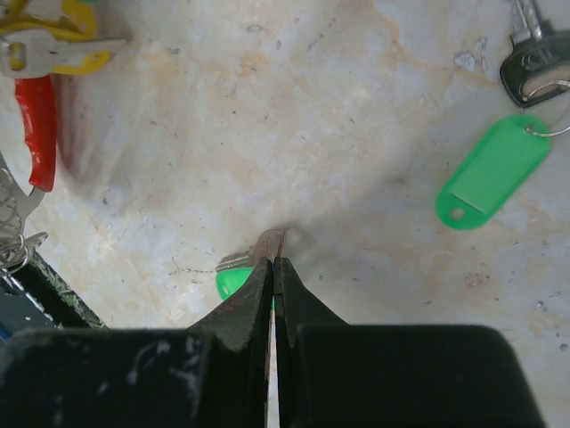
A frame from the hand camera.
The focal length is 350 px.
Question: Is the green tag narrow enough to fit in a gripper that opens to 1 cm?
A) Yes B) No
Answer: B

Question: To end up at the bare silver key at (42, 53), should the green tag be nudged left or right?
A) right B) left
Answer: B

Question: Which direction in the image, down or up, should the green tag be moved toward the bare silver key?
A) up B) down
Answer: A

